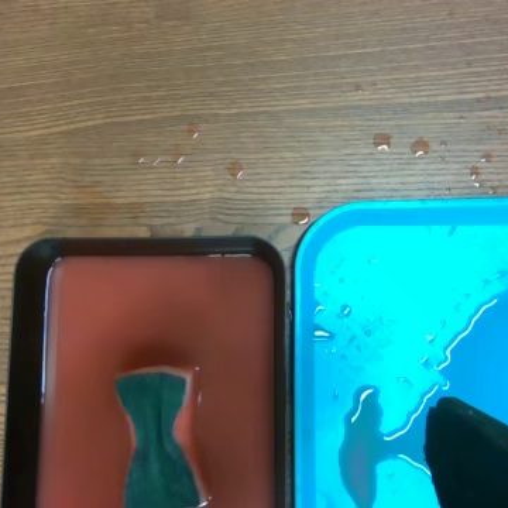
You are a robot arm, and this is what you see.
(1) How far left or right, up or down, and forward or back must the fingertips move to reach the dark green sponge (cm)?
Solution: 2.8 centimetres to the left, 19.4 centimetres down, 12.9 centimetres forward
